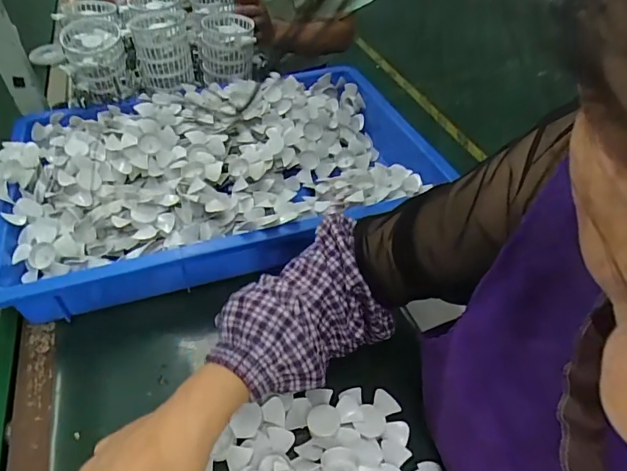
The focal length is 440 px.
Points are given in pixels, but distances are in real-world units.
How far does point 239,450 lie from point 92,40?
2.148 feet

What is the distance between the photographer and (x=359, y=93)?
30.26 inches

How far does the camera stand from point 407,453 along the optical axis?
0.41 meters

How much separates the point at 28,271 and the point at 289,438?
1.159ft

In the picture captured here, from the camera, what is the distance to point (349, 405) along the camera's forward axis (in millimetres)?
433

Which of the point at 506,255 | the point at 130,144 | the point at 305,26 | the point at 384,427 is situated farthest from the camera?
the point at 305,26

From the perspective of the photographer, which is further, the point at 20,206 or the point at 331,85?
the point at 331,85

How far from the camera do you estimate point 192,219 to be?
57.0 centimetres

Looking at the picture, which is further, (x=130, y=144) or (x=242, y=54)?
(x=242, y=54)

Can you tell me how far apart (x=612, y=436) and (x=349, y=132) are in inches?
22.69

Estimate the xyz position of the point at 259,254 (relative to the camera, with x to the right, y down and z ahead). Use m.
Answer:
(-0.065, 0.022, 0.523)

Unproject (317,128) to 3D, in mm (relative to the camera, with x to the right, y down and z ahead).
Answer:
(4, -168, 702)

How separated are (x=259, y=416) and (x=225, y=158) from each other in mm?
367

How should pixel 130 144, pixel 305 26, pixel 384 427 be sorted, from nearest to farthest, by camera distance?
pixel 384 427, pixel 130 144, pixel 305 26

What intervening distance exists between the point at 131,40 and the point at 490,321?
0.70 meters

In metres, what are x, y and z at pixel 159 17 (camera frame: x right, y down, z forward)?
(-0.268, -0.379, 0.751)

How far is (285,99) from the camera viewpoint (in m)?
0.72

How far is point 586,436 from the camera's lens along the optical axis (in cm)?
23.1

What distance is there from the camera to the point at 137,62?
0.72 m

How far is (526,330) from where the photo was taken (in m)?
0.27

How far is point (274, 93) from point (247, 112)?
0.06m

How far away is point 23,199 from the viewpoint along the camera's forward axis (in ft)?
1.74

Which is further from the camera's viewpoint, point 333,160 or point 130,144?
point 333,160
